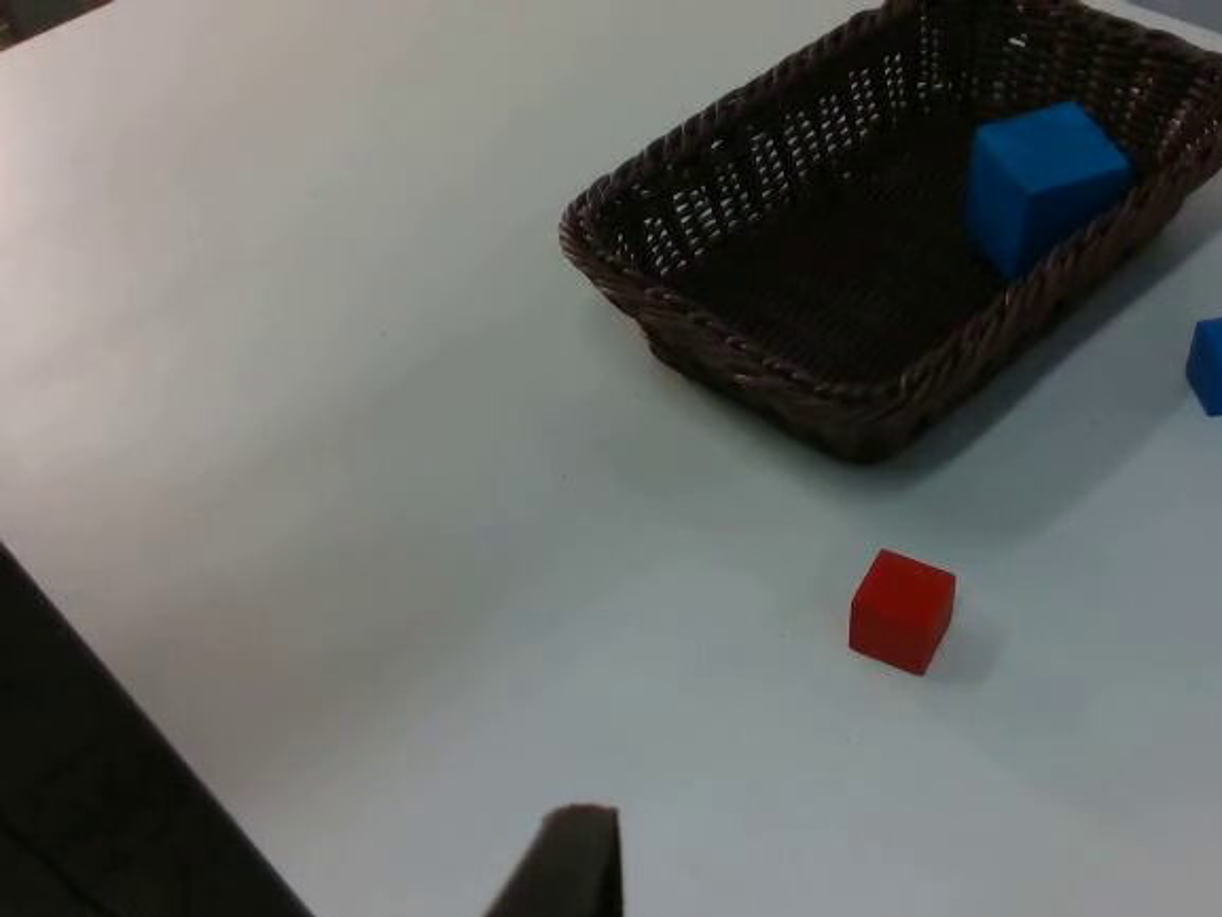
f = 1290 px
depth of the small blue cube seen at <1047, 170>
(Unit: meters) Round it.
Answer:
0.55 meters.
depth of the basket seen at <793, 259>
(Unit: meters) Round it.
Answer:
0.61 meters.
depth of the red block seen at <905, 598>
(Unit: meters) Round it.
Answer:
0.45 meters.
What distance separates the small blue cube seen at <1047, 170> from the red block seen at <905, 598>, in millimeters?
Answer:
216 millimeters.
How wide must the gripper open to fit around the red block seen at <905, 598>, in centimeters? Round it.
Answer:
3 centimeters.
